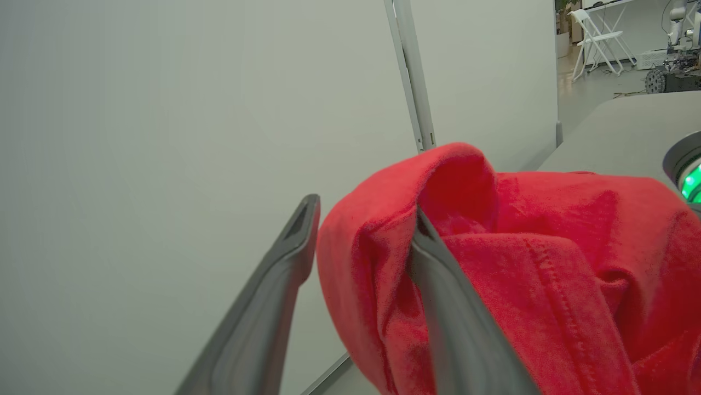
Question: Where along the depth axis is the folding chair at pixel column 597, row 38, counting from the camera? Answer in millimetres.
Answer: 2768 millimetres.

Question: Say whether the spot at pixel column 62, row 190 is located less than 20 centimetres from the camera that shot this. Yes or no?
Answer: No.

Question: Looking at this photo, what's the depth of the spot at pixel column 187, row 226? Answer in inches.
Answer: 17.2 inches.

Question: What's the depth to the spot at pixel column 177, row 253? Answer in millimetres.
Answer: 432 millimetres.

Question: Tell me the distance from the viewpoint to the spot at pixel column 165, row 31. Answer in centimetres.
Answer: 38.1 centimetres.

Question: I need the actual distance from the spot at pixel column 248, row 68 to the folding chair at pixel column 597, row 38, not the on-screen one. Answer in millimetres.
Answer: 3959 millimetres.

